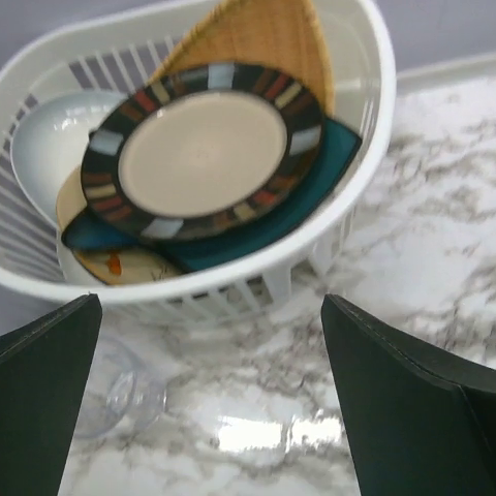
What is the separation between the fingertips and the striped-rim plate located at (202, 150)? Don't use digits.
ten inches
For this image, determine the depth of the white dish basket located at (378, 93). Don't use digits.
twelve inches
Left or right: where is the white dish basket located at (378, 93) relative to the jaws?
right
